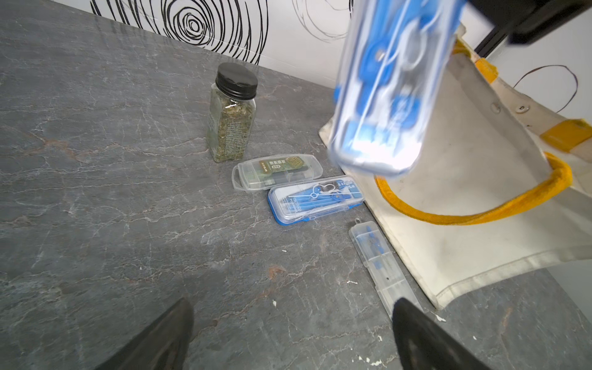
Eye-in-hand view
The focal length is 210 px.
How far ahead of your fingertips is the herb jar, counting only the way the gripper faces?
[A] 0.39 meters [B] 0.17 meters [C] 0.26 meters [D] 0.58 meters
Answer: [B]
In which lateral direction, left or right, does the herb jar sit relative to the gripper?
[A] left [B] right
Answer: [A]
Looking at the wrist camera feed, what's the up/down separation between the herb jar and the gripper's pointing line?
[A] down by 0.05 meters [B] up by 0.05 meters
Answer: [B]
